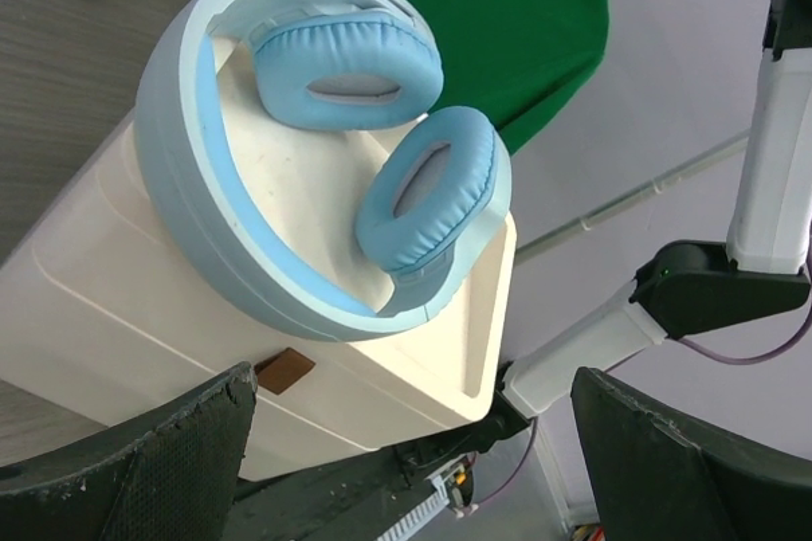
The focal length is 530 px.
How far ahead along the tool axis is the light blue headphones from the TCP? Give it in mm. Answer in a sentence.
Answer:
Looking down the gripper's axis, the fingertips are behind the light blue headphones by 176 mm.
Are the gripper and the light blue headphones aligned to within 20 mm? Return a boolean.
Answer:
false
